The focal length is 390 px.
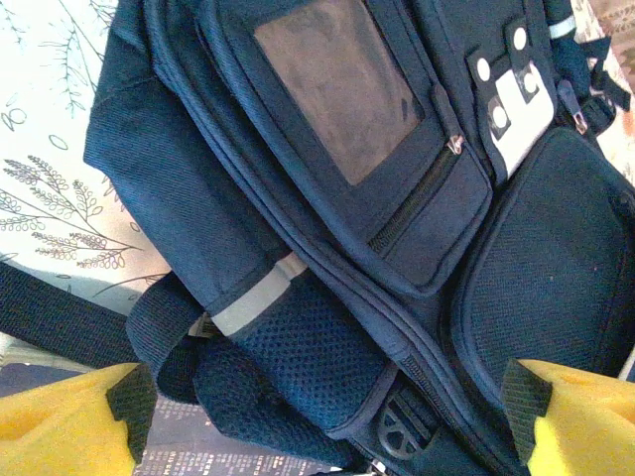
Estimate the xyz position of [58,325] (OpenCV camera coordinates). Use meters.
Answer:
(-0.111, 0.037, 0.162)

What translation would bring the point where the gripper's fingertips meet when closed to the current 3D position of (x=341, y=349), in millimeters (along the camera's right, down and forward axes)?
(8, 16, 82)

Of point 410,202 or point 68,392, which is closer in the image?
point 68,392

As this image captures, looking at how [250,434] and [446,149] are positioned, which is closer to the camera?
[250,434]

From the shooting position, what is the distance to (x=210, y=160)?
0.154 metres

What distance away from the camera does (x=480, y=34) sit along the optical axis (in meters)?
0.248

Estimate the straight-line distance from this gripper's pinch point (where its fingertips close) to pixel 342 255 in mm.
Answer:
80

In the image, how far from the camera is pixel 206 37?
0.144m

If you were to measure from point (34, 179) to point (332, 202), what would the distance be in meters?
0.127

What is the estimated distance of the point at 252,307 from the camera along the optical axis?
0.510 feet

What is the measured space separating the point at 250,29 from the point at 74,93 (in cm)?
8.5

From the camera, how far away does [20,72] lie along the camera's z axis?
0.158 meters

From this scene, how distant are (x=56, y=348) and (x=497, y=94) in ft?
0.944

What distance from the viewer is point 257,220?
0.160 metres

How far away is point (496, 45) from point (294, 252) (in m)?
0.214

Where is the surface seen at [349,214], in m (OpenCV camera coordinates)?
(0.013, -0.010, 0.169)

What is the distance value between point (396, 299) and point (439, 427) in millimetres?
69

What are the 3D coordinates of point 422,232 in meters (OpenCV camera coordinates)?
(0.051, -0.003, 0.194)

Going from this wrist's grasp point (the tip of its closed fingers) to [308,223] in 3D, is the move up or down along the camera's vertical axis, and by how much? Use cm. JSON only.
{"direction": "up", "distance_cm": 4.1}

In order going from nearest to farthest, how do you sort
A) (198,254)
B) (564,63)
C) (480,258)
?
1. (198,254)
2. (480,258)
3. (564,63)

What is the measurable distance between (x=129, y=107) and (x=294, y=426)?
0.493 ft

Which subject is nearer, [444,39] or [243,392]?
[243,392]

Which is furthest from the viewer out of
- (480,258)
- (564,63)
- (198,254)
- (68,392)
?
(564,63)

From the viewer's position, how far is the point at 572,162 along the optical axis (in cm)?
28.7

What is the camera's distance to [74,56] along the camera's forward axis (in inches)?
6.62

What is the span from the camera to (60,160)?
16.7cm

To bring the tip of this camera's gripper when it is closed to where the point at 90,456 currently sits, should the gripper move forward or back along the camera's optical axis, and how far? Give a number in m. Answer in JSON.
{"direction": "back", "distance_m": 0.023}
